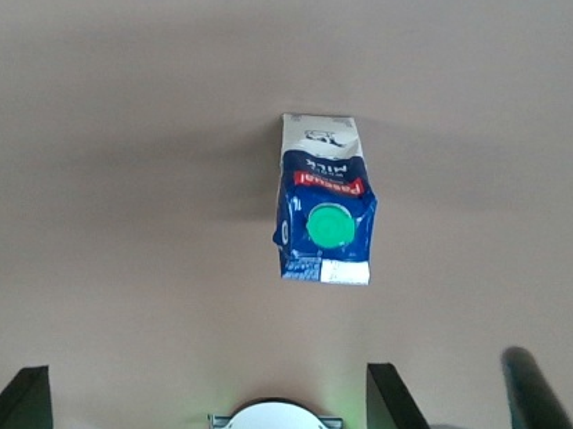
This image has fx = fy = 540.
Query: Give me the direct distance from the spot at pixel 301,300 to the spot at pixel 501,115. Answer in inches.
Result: 12.4 inches
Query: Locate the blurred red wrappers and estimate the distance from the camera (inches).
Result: The camera can't see the blurred red wrappers from here.
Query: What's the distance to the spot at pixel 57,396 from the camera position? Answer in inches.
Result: 29.9 inches
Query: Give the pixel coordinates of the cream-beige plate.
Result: I can't answer that: there isn't a cream-beige plate in the photo.
